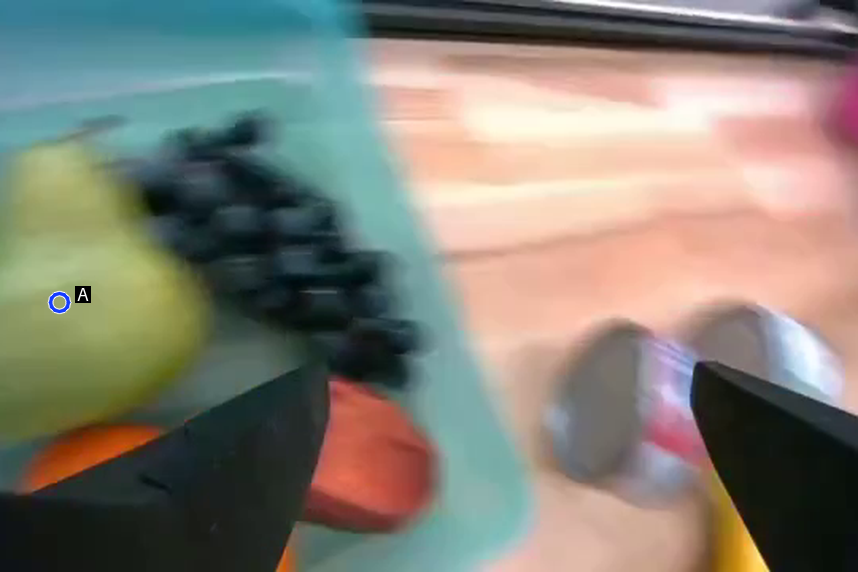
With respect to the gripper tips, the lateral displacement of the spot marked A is 14.0 cm to the left.
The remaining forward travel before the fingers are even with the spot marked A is 5.3 cm.
